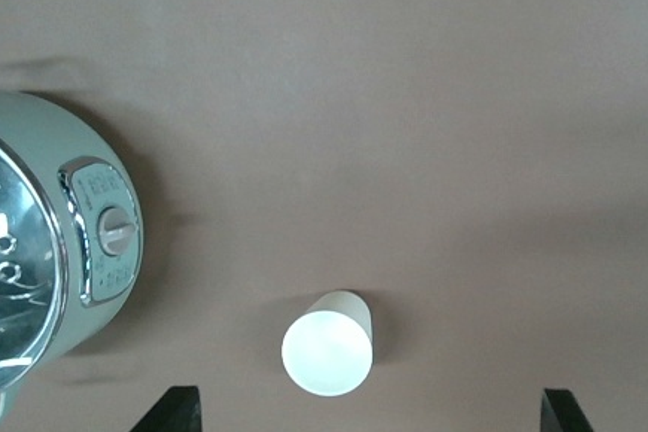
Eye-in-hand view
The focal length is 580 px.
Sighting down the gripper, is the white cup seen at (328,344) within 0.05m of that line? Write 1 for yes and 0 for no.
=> 0
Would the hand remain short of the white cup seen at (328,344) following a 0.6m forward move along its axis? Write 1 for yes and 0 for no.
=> 0
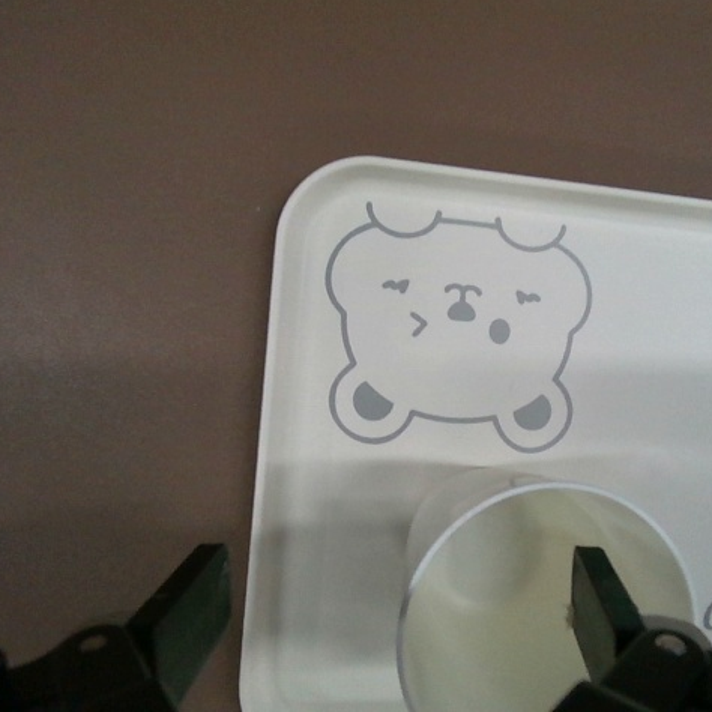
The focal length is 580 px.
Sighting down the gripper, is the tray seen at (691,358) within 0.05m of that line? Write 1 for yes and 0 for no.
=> 0
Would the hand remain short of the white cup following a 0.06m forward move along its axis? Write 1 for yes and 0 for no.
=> 0
